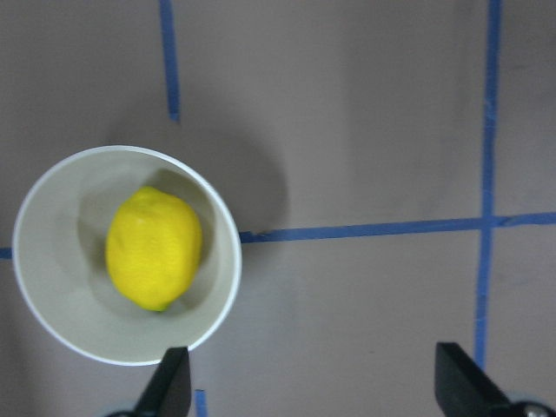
- what depth is the spot at pixel (122, 36) at
(in cm)
= 30.3
- quick q: the spot at pixel (66, 111) under 70 centimeters from the cam? Write 1 for yes and 0 for no.
= 1
- Find the depth of the spot at pixel (527, 25). (in cm)
= 29.6
- The spot at pixel (332, 336) and the spot at pixel (268, 368): distance? (in cm)
= 6.4
- How far does the camera sit from the spot at pixel (486, 318)? (in cm)
= 34.1
- depth from camera for the spot at pixel (268, 368)
(in cm)
= 35.4
- Length of the straight line joining the spot at pixel (122, 36) and the spot at pixel (486, 318)? (in cm)
= 36.9
